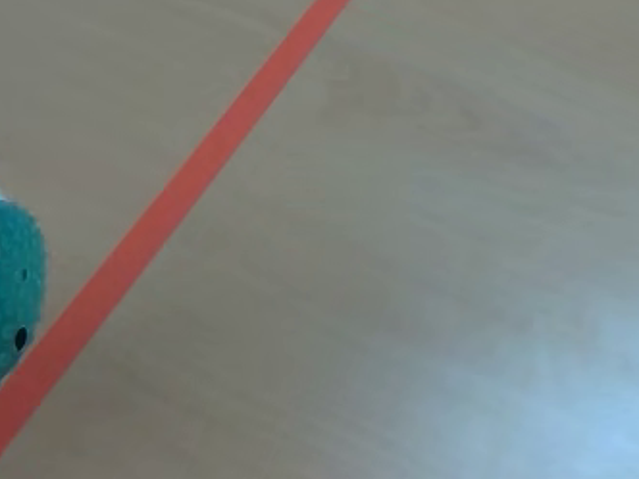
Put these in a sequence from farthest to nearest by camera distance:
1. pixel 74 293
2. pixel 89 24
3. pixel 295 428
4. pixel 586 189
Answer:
1. pixel 89 24
2. pixel 586 189
3. pixel 74 293
4. pixel 295 428

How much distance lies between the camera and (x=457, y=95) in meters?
0.46

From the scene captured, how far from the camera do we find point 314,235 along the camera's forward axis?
0.41 m

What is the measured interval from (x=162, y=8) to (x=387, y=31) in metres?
0.15

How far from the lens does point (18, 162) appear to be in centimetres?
43.8

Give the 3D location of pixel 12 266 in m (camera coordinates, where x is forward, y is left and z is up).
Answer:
(0.106, 0.040, -0.004)

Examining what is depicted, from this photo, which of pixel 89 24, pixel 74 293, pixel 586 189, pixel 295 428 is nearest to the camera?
pixel 295 428

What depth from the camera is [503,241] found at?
0.41 metres

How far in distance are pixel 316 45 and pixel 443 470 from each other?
0.915 feet

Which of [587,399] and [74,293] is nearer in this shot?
[587,399]

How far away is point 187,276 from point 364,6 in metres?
0.23

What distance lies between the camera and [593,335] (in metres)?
0.37

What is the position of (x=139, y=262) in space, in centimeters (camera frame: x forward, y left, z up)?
(40.2, 9.1, -1.2)

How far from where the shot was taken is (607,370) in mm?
363

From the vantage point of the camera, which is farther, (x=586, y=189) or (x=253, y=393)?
(x=586, y=189)

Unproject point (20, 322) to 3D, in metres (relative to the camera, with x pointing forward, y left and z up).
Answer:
(0.108, 0.040, -0.011)

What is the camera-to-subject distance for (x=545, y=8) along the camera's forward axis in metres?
0.51

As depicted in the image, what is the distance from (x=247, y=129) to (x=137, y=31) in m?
0.11

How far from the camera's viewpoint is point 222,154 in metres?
0.44

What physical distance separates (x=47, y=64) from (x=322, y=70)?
0.17 meters

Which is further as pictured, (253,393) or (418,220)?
(418,220)

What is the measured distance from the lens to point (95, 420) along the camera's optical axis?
1.174 feet

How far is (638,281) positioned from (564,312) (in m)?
0.05
